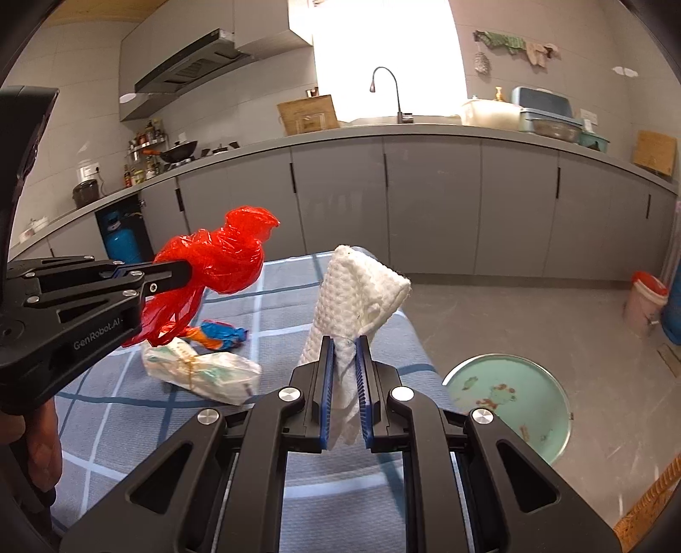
For this image, determine the depth of the green round bin @ (549,409). Use millimetres. About 275 mm from the camera.
For this image, determine the depth of the white waffle-textured paper towel @ (358,294). Use millimetres. About 126 mm from the camera.
For this image, determine the depth of the orange-and-blue wrapper @ (217,334). Use millimetres. About 299 mm from the camera.
For this image, determine the depth of the surface at (138,256). Use millimetres. About 1572 mm from the camera.
